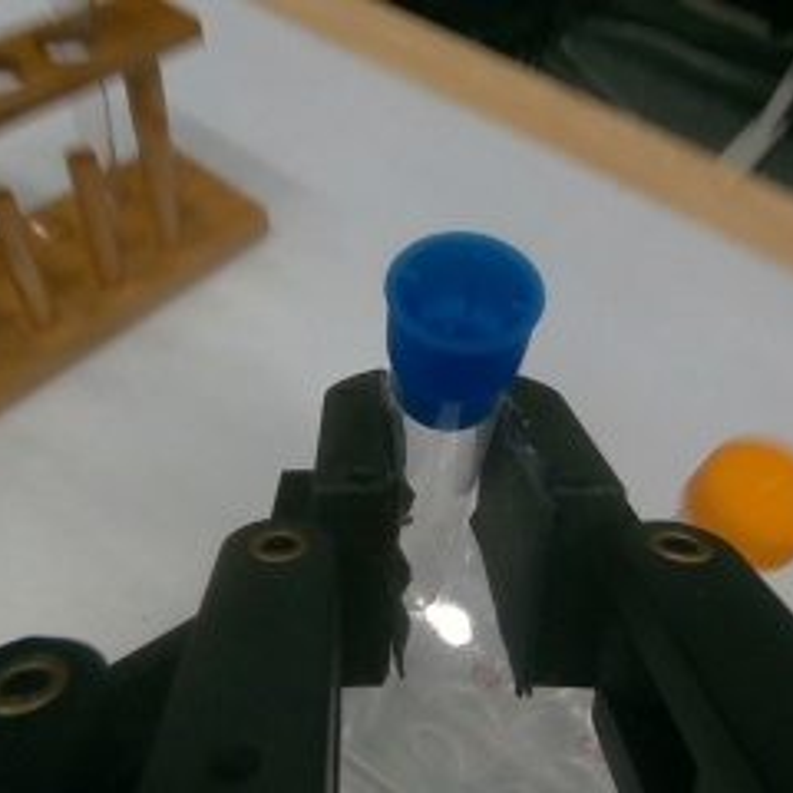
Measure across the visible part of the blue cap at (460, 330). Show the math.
Real span ≈ 1.2 cm
Edges: (388, 330), (530, 330)
Span in pixels = 530 − 388 = 142 px
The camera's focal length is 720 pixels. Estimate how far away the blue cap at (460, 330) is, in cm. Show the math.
Distance from the camera = focal length × real span ÷ span in pixels = 720 × 1.2 ÷ 142 = 6.1 cm
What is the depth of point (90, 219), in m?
0.247
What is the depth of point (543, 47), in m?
1.618
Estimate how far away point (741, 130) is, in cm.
157.7
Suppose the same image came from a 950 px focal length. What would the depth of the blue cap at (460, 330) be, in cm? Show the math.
Distance from the camera = focal length × real span ÷ span in pixels = 950 × 1.2 ÷ 142 = 8.0 cm
